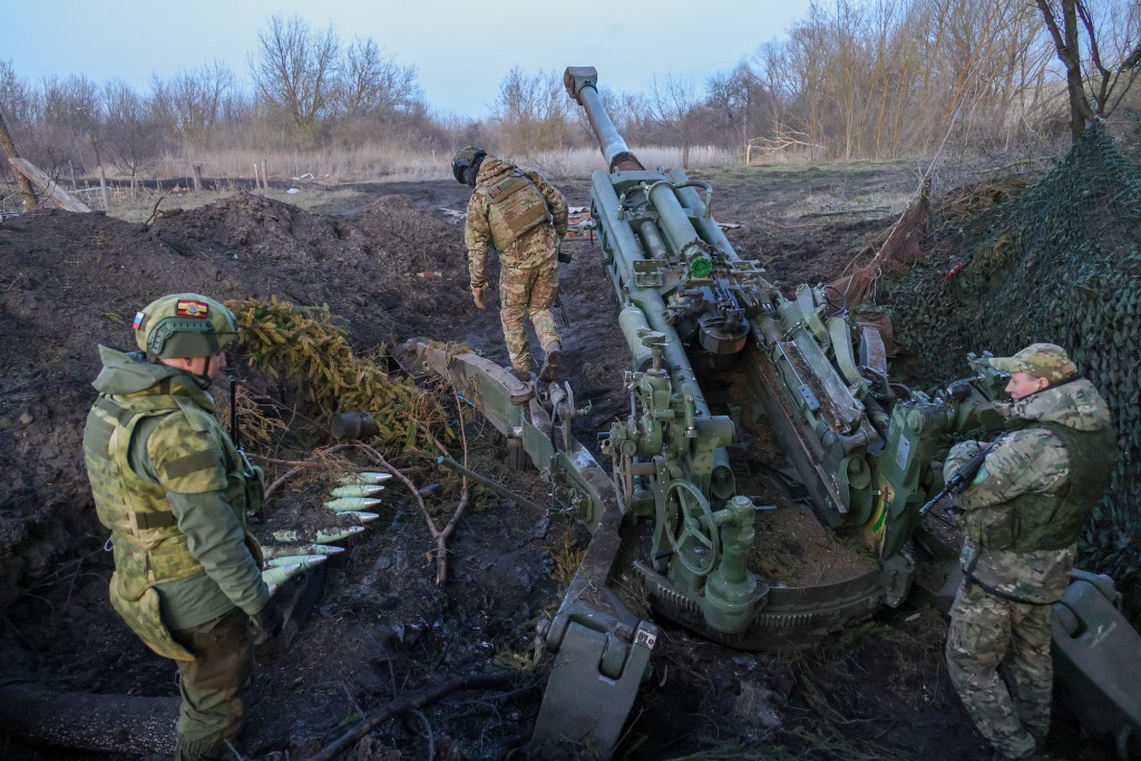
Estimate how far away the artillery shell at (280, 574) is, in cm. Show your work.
Endpoints: (262, 580), (305, 568)
Actual size ≈ 22.5 cm
Size in the image = √((305 − 262)² + (580 − 568)²) = 45 px
Focal length ≈ 760 px
Distance = focal length × actual size / size in the image = 760 × 22.5 / 45 = 380.0 cm
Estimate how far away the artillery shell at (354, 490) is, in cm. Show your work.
Endpoints: (331, 491), (383, 490)
Actual size ≈ 33.7 cm
Size in the image = √((383 − 331)² + (491 − 490)²) = 52 px
Distance = focal length × actual size / size in the image = 760 × 33.7 / 52 = 492.5 cm
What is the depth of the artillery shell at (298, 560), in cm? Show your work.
Endpoints: (266, 563), (325, 560)
Actual size ≈ 31.7 cm
Size in the image = √((325 − 266)² + (563 − 560)²) = 59 px
Distance = focal length × actual size / size in the image = 760 × 31.7 / 59 = 408.3 cm
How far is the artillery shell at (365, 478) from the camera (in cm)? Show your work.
Endpoints: (339, 478), (391, 477)
Actual size ≈ 35.1 cm
Size in the image = √((391 − 339)² + (478 − 477)²) = 52 px
Distance = focal length × actual size / size in the image = 760 × 35.1 / 52 = 513.0 cm
